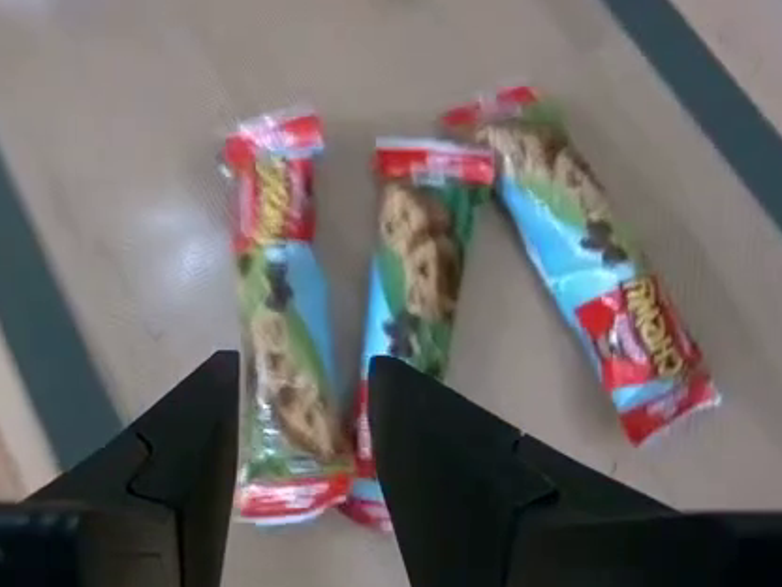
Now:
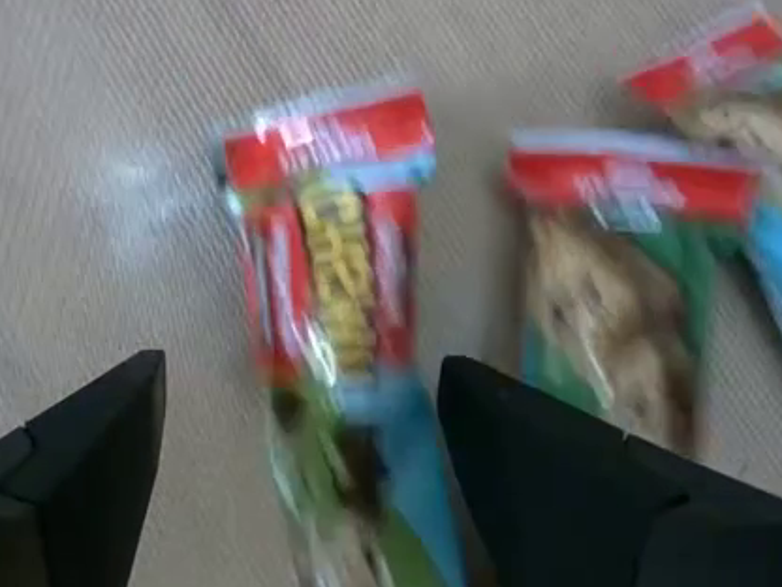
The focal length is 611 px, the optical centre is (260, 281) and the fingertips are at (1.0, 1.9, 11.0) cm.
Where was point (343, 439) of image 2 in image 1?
[269, 275]
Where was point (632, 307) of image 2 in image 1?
[424, 222]
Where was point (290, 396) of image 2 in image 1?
[245, 256]
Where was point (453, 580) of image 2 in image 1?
[323, 346]
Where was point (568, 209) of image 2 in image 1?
[401, 178]
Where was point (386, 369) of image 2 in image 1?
[292, 240]
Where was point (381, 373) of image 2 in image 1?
[289, 241]
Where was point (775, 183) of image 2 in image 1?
[507, 165]
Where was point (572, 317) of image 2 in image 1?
[395, 228]
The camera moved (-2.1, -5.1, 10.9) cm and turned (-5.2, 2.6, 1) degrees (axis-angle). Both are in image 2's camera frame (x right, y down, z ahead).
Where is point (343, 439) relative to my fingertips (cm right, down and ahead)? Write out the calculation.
Match in image 1: (269, 275)
Lens distortion: small
Without the rotation = (269, 275) rotated by (5.2, -2.6, -1) degrees = (241, 219)
Shift in y = 219 - 439 = -220 px
Pixels from centre = 219 - 281 = -62 px
Depth = (focal length * move down - pixels from centre * move ahead) / shift = (611 * (-5.1) - (-62) * 10.9) / (-220) = (-3116.1 - (-675.8)) / (-220) = -2440.3 / (-220) = 11.1 cm
Right of the camera = (x - centre x) * depth / focal length = (343 - 260) * 11.1 / 611 = 1.5 cm
Down from the camera = (y - centre y) * depth / focal length = (439 - 281) * 11.1 / 611 = 2.9 cm
Offset = (right, down, depth) - fingertips = (1.5, 2.9, 11.1) - (1.0, 1.9, 11.0) = (0.5, 1.0, 0.1) cm
If I closed now, would that point be between the fingertips? yes
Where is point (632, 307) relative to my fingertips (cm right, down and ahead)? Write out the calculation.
Match in image 1: (424, 222)
Lens distortion: small
Without the rotation = (424, 222) rotated by (5.2, -2.6, -1) degrees = (395, 164)
Shift in x = 395 - 632 = -237 px
Pixels from centre = 395 - 260 = 135 px
Depth = (focal length * move right - pixels from centre * move ahead) / shift = (611 * (-2.1) - 135 * 10.9) / (-237) = (-1283.1 - 1471.5) / (-237) = -2754.6 / (-237) = 11.6 cm
Right of the camera = (x - centre x) * depth / focal length = (632 - 260) * 11.6 / 611 = 7.1 cm
Down from the camera = (y - centre y) * depth / focal length = (307 - 281) * 11.6 / 611 = 0.5 cm
Offset = (right, down, depth) - fingertips = (7.1, 0.5, 11.6) - (1.0, 1.9, 11.0) = (6.1, -1.4, 0.6) cm
If I closed now, would that point be between the fingertips? no
